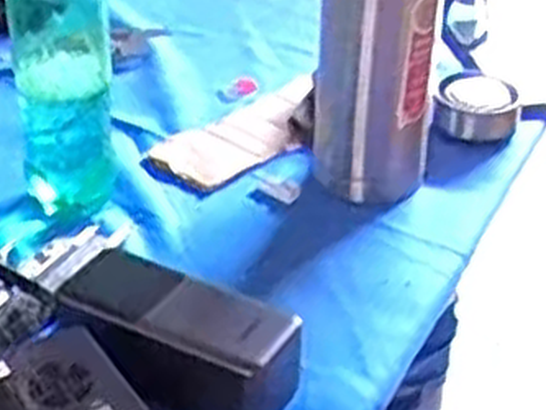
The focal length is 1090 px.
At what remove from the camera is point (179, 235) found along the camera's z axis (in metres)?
0.721

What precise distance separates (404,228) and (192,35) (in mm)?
330

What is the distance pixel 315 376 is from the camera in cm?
61.0

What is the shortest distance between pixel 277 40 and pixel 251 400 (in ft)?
1.538

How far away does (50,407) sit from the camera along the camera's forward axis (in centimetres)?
52.3

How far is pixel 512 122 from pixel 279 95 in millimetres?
186

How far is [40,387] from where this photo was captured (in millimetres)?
531

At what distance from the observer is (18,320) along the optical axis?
0.630 m

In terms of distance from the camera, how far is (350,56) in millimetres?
718

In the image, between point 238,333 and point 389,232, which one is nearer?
point 238,333

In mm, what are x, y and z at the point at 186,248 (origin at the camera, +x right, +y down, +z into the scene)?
(-56, 28, 712)

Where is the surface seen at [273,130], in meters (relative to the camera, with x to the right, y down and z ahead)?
(0.000, -0.056, 0.823)

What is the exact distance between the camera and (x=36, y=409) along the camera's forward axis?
0.523 meters

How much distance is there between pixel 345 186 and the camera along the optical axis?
761mm

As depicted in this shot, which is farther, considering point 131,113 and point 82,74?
point 131,113

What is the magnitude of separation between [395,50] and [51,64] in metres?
0.220

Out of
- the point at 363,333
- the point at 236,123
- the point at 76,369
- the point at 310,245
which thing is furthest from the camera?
the point at 236,123

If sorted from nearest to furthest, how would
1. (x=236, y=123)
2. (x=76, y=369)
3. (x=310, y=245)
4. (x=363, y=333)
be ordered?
(x=76, y=369) < (x=363, y=333) < (x=310, y=245) < (x=236, y=123)

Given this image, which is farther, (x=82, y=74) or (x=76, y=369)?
(x=82, y=74)

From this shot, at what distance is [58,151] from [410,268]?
0.243 m

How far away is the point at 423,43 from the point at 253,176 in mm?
158

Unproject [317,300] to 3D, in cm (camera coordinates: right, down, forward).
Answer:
(2.7, 5.9, 66.9)

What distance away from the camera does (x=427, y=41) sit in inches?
27.54
